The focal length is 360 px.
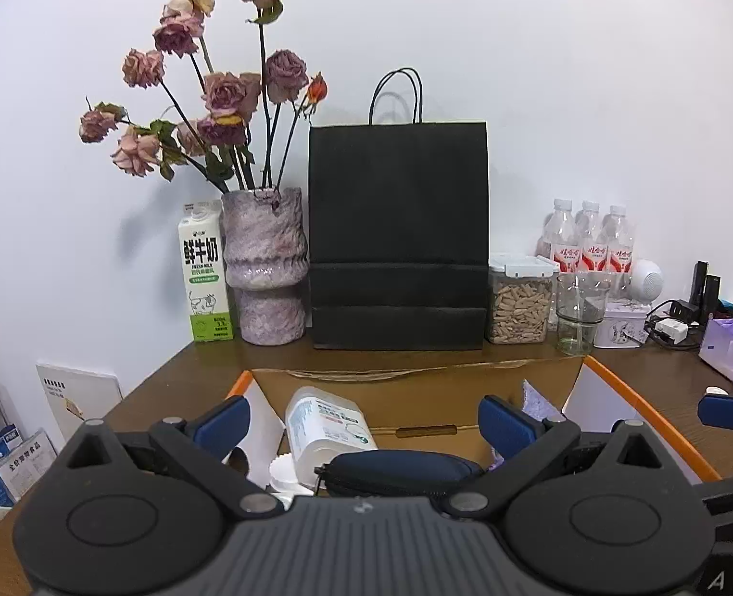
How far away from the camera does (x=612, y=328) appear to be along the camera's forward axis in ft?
1.60

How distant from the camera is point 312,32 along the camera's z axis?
52.6 cm

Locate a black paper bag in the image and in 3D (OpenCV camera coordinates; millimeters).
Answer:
[399, 238], at (47, -85, 506)

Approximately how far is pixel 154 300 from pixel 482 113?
75.9 cm

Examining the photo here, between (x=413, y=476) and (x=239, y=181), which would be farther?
(x=239, y=181)

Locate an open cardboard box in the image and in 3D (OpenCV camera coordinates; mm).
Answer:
(416, 397), at (47, 93, 326)

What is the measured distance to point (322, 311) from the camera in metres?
0.54

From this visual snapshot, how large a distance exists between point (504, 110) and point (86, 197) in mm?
924

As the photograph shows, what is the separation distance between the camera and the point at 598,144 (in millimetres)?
533

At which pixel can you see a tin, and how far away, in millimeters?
(623,324), 482 millimeters

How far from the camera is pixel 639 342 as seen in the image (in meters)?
0.48

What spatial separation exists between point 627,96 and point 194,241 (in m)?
0.87

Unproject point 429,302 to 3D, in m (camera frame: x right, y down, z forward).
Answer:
(0.092, 0.007, 0.521)

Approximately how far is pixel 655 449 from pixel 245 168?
538mm

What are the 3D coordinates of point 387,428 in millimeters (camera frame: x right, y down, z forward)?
(21, 127, 336)

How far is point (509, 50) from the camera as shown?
0.50 m

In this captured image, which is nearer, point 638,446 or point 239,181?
point 638,446

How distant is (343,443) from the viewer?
0.806 ft

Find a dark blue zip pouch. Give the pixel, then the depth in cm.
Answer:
(401, 471), 15.7 cm

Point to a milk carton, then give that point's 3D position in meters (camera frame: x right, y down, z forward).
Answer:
(205,276), at (-0.269, -0.037, 0.560)

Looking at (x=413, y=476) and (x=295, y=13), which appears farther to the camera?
(x=295, y=13)

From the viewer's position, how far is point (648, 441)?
0.223 feet

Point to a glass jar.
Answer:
[579,315]
